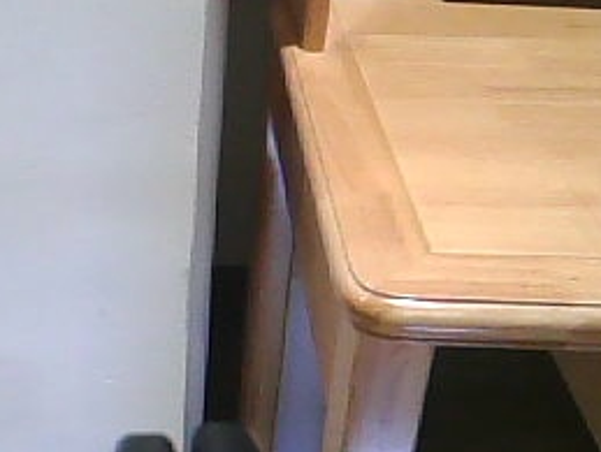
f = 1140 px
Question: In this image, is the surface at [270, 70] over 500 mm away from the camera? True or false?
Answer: true

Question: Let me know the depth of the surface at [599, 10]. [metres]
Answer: 0.886 m

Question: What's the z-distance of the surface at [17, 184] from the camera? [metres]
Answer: 0.788 m

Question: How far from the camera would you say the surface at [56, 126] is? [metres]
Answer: 0.768 m

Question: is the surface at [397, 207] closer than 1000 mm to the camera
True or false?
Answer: true

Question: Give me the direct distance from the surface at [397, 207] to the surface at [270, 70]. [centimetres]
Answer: 26.6 cm

